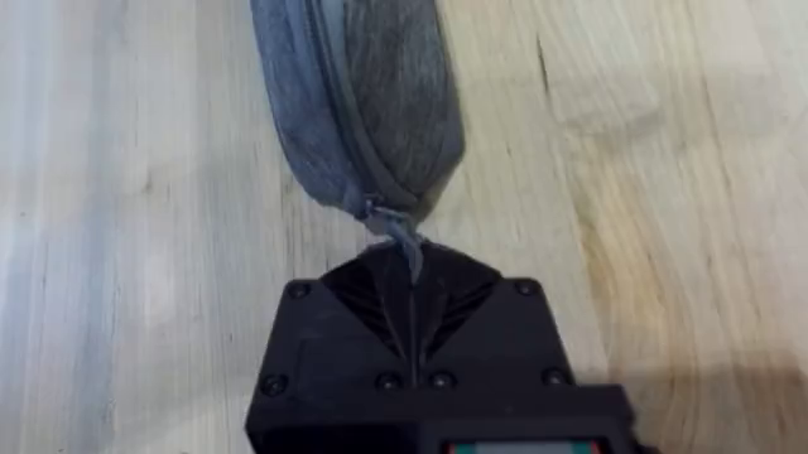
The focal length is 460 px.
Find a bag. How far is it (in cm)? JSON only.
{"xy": [357, 75], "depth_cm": 15.1}
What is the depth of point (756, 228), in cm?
18.6
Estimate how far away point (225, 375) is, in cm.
21.5
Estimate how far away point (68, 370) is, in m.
0.231
